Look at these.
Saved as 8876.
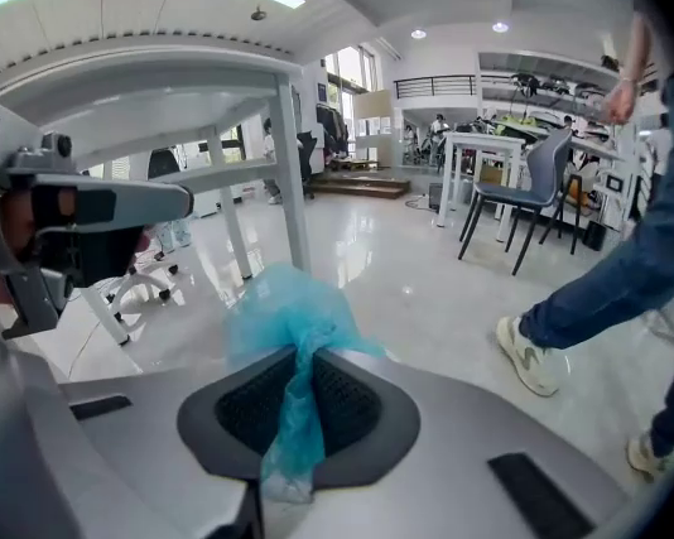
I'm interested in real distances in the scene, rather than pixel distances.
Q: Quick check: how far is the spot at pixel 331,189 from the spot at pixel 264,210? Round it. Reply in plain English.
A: Just about 1.2m.
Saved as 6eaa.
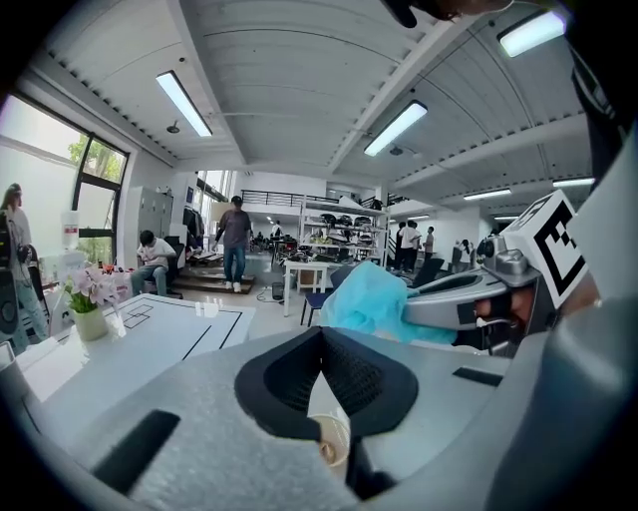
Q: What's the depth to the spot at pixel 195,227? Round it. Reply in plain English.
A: Roughly 3.4m.
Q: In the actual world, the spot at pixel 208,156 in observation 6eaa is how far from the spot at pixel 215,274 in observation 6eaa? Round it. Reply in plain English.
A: My estimate is 2.7m.
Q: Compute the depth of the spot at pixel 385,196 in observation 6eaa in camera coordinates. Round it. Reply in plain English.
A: The camera is 3.7m from the spot at pixel 385,196 in observation 6eaa.
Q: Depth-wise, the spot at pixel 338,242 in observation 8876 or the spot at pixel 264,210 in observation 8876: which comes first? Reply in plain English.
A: Going with the spot at pixel 338,242 in observation 8876.
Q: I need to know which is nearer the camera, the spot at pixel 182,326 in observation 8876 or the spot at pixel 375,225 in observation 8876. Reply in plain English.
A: The spot at pixel 182,326 in observation 8876 is closest.
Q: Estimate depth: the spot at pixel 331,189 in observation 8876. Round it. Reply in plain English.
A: I'd say 3.0m.
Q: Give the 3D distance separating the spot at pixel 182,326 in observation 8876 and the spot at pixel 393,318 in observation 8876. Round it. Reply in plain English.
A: Roughly 0.9m in a straight line.
